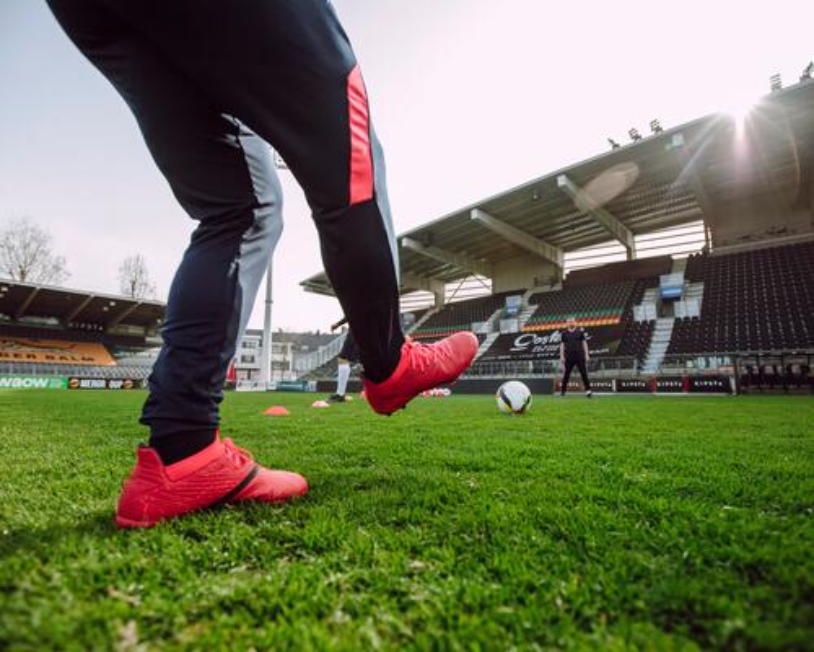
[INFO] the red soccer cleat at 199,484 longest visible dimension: 26.8 cm
